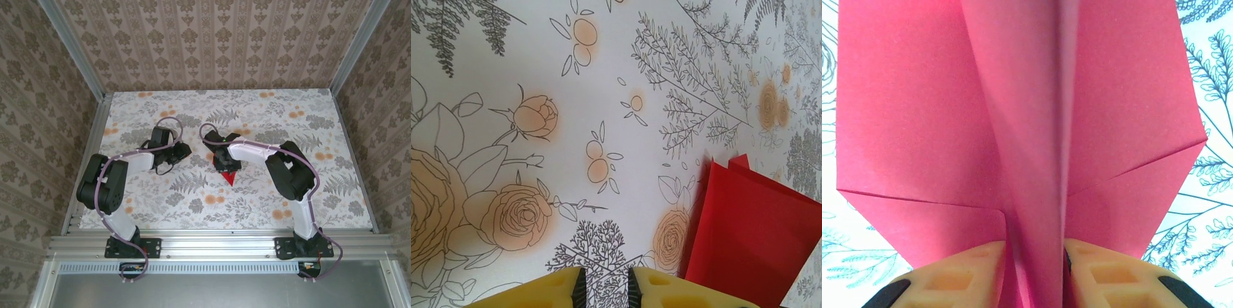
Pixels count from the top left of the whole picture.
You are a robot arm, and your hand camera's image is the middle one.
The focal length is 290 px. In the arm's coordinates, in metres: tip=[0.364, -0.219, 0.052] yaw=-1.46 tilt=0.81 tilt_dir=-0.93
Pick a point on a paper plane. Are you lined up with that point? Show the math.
Paper plane: at (753, 240)
Going straight down, the gripper lands at: (548, 251)
Error right in the image ≈ 0.140 m
Error up in the image ≈ -0.020 m, ignoring height (the point only appears above the landing spot because of the viewpoint)
Image right, in the arm's axes = (cos(yaw), sin(yaw)) = (cos(-1.46), sin(-1.46)) = (0.111, -0.994)
Image up, in the arm's axes = (-sin(yaw), cos(yaw)) = (0.994, 0.111)
Move = error right × image right + error up × image up = 0.140 × (0.111, -0.994) + (-0.020) × (0.994, 0.111) = (-0.004, -0.141) m
Goal = tip + move = (0.364, -0.219) + (-0.004, -0.141) = (0.360, -0.360) m
Distance to move = √((-0.004)² + (-0.141)²) = 0.141 m
Lined up (within 0.02 m)? 0.141 ≥ 0.02, so no
